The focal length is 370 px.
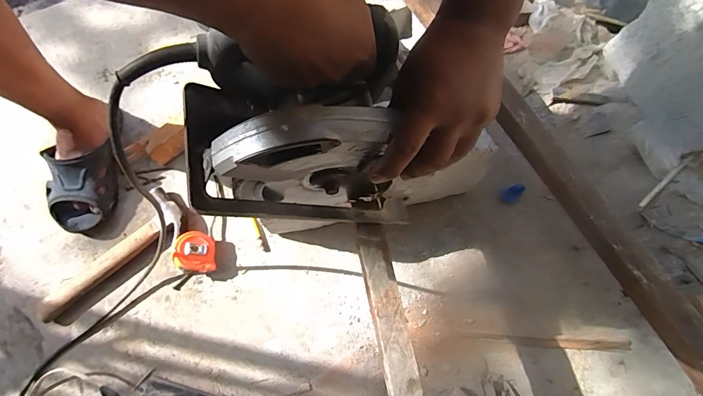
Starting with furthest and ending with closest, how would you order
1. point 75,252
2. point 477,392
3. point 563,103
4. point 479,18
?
point 563,103 → point 75,252 → point 477,392 → point 479,18

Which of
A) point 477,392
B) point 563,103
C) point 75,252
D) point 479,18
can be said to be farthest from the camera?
point 563,103

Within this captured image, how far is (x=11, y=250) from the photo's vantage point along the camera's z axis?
68.1 centimetres

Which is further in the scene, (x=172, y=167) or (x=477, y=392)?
(x=172, y=167)

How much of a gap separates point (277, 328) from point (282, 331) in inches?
0.41

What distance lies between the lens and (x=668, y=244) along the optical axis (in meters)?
0.680

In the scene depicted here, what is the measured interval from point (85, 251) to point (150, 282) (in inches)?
5.41

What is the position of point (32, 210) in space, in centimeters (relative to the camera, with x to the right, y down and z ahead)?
(-60.5, 2.4, 70.7)

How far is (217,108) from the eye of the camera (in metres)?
0.378

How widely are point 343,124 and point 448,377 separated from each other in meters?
0.516

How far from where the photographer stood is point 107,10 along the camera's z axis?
0.866 m

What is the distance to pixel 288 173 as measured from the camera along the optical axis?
1.080ft

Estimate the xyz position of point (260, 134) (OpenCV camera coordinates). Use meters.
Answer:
(-0.071, -0.050, 0.290)

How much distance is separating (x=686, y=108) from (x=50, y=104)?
1103 mm

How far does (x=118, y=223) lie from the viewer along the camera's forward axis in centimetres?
70.0

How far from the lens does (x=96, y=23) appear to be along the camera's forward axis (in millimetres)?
864

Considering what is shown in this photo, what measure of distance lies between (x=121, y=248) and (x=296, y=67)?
564 mm

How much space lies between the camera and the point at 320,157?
30.9 centimetres

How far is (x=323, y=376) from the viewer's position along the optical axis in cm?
62.8

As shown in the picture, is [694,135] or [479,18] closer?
[479,18]

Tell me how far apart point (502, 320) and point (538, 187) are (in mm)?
265

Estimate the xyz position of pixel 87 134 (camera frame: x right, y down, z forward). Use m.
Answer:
(-0.480, -0.115, 0.678)

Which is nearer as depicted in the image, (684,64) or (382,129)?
(382,129)
